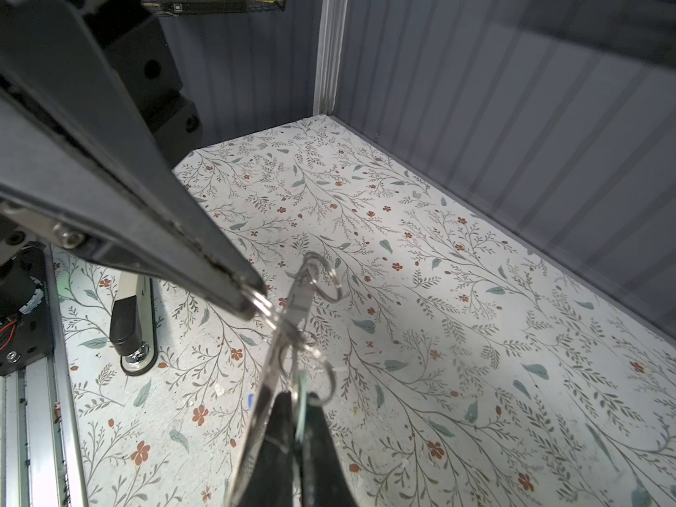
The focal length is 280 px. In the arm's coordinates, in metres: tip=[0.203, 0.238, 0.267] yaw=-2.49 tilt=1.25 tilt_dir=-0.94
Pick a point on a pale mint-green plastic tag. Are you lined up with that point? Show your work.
Pale mint-green plastic tag: pixel (301, 391)
Going straight down, the gripper lands at: (279, 501)
Gap right in the image ≈ 0.001 m
Gap up in the image ≈ 0.002 m
Image right, in the arm's axes = (cos(yaw), sin(yaw)) = (cos(-2.49), sin(-2.49)) = (-0.795, -0.606)
Image up, in the arm's axes = (-sin(yaw), cos(yaw)) = (0.606, -0.795)
Move = gap right × image right + gap up × image up = 0.001 × (-0.795, -0.606) + 0.002 × (0.606, -0.795) = (0.000, -0.002) m
Target = tip + move = (0.203, 0.238) + (0.000, -0.002) = (0.203, 0.236) m
Length of the move = √(0.000² + (-0.002)²) = 0.002 m
Lined up (within 0.02 m)? 0.002 < 0.02, so yes
